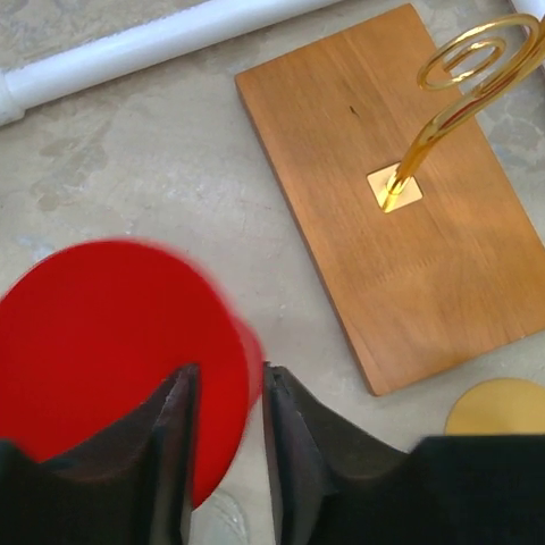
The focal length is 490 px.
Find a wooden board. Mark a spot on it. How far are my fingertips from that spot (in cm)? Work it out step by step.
Where the fingertips would meet: at (232, 366), depth ≈ 14.8 cm
Wooden board: at (438, 273), depth ≈ 27.6 cm
Ahead = object depth - fingertip depth = 27.6 - 14.8 = 12.8 cm
Right of the fingertips ≈ 11.5 cm
Down from the fingertips ≈ -3.0 cm
Total distance = √(ahead² + right² + down²) = √(12.8² + 11.5² + (-3.0)²) = 17.5 cm
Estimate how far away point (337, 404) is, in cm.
28.9
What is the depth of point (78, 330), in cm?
15.0
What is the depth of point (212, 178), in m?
0.32
